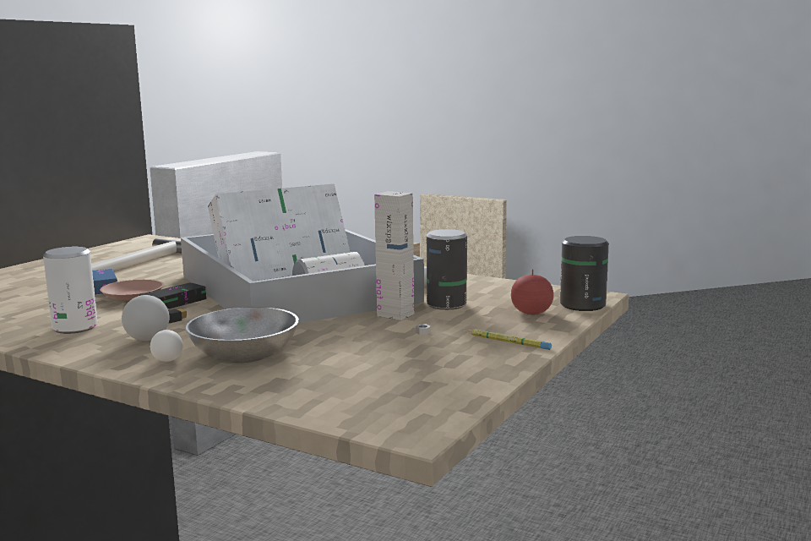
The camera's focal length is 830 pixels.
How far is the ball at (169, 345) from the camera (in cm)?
106.3
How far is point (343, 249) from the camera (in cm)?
150.7
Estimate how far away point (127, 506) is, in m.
2.031
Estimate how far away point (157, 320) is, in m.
1.185
